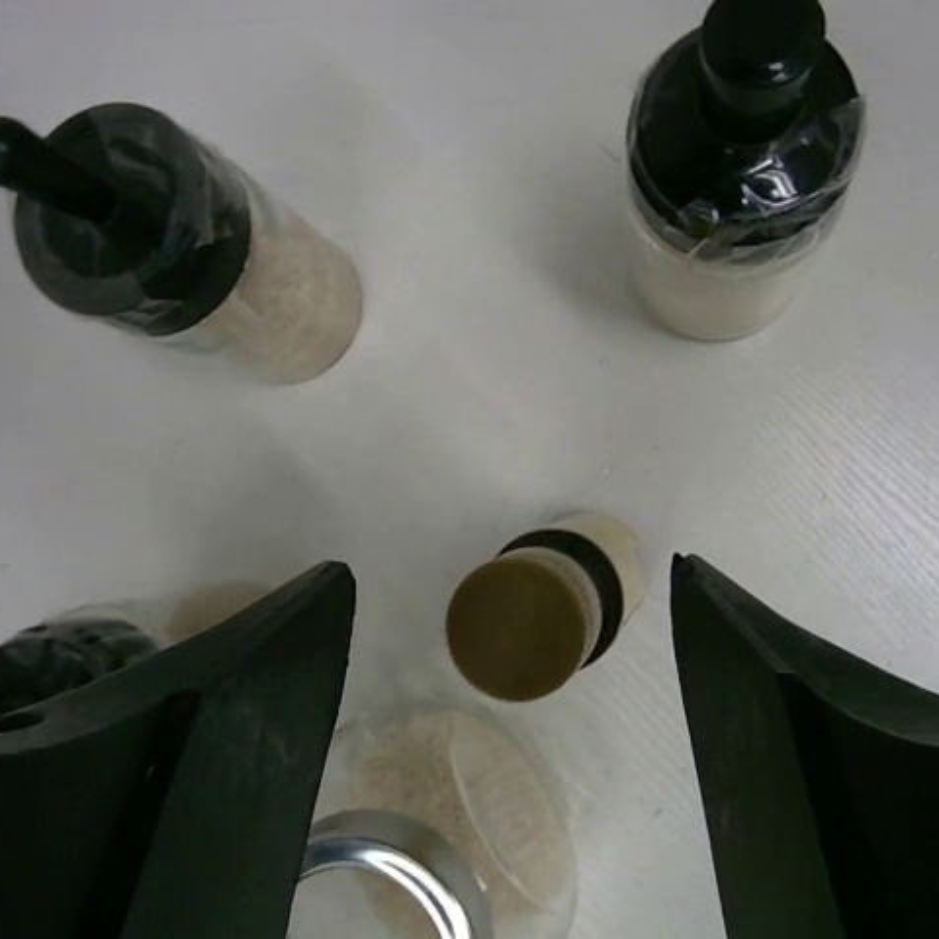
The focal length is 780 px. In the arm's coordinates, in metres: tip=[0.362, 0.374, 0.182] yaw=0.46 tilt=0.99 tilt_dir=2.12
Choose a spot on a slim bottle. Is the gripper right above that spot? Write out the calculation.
Slim bottle: at (750, 112)
Where the gripper would land: (510, 574)
Gap right in the image ≈ 0.051 m
Gap up in the image ≈ 0.098 m
Image right, in the arm's axes = (cos(yaw), sin(yaw)) = (cos(0.46), sin(0.46)) = (0.896, 0.444)
Image up, in the arm's axes = (-sin(yaw), cos(yaw)) = (-0.444, 0.896)
Move = gap right · image right + gap up · image up = 0.051 · (0.896, 0.444) + 0.098 · (-0.444, 0.896) = (0.002, 0.110) m
Goal = tip + move = (0.362, 0.374) + (0.002, 0.110) = (0.364, 0.484) m
Length of the move = √(0.002² + 0.110²) = 0.110 m
Lined up (within 0.02 m)? 0.110 ≥ 0.02, so no
